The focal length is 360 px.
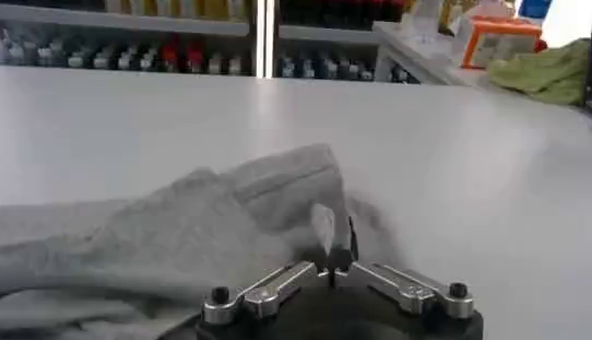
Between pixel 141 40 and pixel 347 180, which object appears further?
pixel 141 40

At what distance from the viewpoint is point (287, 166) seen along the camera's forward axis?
0.930 ft

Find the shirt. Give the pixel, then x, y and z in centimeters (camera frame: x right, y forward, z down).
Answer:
[173, 233], at (-7.7, 23.1, 4.0)

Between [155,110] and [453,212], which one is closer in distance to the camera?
[453,212]

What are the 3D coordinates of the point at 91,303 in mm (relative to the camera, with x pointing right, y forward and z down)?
(-105, 190, 69)

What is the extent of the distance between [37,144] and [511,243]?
0.41 m

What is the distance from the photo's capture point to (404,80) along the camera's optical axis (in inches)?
53.53

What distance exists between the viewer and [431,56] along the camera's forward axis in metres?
0.78

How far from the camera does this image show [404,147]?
0.39 metres

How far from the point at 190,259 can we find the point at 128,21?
1140mm

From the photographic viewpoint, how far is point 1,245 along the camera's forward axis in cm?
21.7

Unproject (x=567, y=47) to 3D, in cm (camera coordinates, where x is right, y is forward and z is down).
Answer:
(45.9, 58.3, -20.7)

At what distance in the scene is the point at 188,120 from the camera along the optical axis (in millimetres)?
401

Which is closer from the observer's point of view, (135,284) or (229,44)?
(135,284)

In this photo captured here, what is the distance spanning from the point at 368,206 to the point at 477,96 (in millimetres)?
385

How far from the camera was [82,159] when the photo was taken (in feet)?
1.05

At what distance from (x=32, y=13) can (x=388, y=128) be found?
117.0cm

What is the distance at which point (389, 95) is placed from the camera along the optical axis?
525 mm
